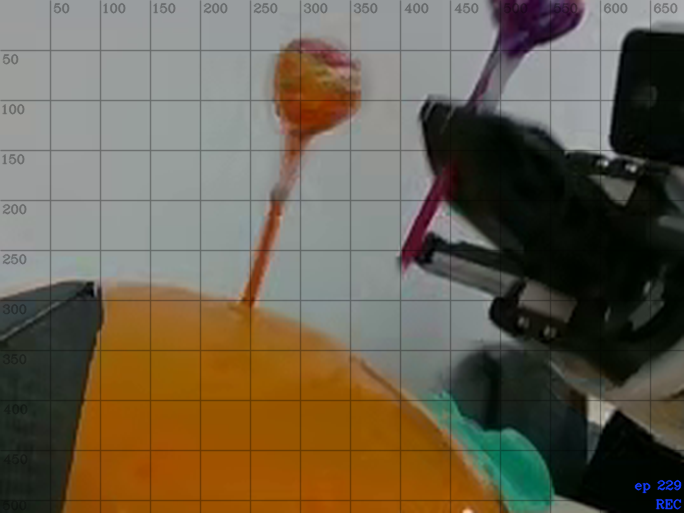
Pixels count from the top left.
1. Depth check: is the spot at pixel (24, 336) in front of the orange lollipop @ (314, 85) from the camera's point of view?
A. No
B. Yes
B. Yes
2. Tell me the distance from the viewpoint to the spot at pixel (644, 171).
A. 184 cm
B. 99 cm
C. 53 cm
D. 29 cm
D. 29 cm
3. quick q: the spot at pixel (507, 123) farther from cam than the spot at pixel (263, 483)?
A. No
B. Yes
B. Yes
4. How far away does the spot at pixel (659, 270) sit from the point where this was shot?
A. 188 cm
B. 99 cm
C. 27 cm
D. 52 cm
C. 27 cm
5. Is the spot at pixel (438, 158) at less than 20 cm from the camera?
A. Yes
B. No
B. No
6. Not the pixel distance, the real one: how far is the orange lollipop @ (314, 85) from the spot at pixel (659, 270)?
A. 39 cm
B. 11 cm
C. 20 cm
B. 11 cm
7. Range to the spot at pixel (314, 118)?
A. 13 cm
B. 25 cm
B. 25 cm
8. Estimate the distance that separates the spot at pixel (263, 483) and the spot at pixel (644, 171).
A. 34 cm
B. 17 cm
B. 17 cm
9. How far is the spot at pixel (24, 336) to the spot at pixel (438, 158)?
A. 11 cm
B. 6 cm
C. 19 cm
C. 19 cm
